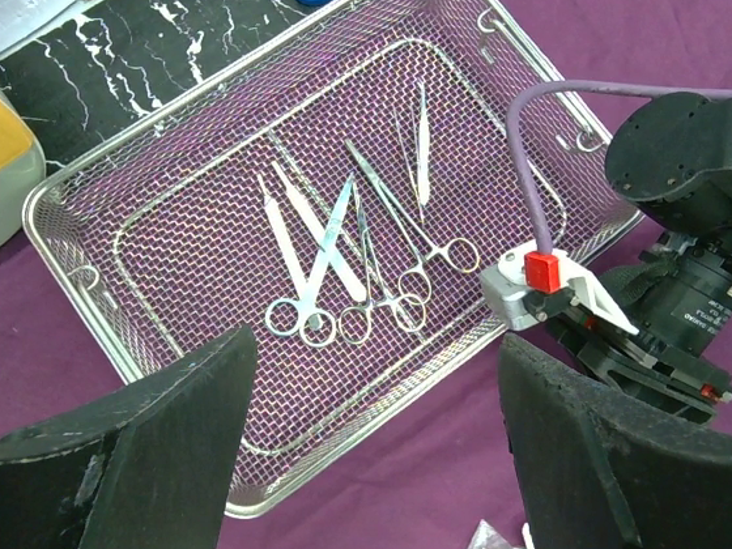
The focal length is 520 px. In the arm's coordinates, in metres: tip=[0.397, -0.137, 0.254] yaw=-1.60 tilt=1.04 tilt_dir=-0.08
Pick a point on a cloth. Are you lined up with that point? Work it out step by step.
Cloth: at (390, 516)
Going straight down, the gripper lands at: (347, 357)
Offset right in the image ≈ 0.032 m
Offset up in the image ≈ -0.113 m
Image right, in the arm's axes = (cos(yaw), sin(yaw)) = (cos(-1.60), sin(-1.60)) = (-0.029, -1.000)
Image up, in the arm's axes = (-sin(yaw), cos(yaw)) = (1.000, -0.029)
Move = offset right × image right + offset up × image up = 0.032 × (-0.029, -1.000) + (-0.113) × (1.000, -0.029) = (-0.114, -0.029) m
Target = tip + move = (0.397, -0.137) + (-0.114, -0.029) = (0.283, -0.166) m
Distance to move = √((-0.114)² + (-0.029)²) = 0.118 m
Lined up (within 0.02 m)? 0.118 ≥ 0.02, so no
